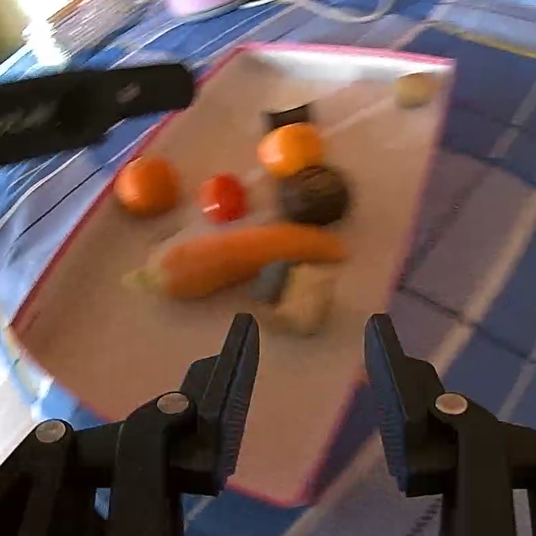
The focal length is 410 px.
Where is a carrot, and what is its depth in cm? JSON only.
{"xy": [198, 266], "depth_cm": 19.5}
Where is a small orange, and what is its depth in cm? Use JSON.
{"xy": [146, 187], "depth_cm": 24.0}
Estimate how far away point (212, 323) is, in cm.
20.1
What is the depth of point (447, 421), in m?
0.07
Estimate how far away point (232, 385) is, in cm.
8.7
